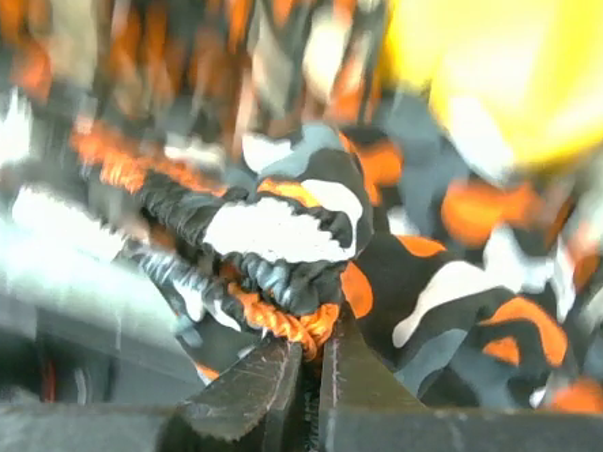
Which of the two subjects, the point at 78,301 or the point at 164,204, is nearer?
the point at 164,204

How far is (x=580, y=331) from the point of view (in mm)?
286

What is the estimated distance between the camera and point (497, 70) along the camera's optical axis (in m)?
0.316

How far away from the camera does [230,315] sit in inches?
4.53

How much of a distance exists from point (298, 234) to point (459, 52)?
0.849ft

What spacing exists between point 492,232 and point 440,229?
3.0 cm

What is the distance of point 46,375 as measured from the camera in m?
0.492

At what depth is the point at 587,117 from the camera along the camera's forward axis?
0.981 ft

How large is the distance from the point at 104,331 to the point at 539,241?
1.238 feet

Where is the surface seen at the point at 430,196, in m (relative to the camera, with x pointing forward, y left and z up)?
(0.317, -0.077, 0.017)

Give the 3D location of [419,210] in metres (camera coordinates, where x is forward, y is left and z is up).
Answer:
(0.313, -0.070, 0.009)

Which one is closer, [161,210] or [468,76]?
[161,210]

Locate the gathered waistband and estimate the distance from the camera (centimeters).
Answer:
(286, 243), 11.6 centimeters

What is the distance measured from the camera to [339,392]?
0.267 ft

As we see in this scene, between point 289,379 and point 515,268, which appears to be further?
point 515,268

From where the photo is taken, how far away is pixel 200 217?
0.123 m

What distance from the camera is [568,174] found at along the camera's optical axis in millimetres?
317

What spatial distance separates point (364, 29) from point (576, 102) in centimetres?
14.2
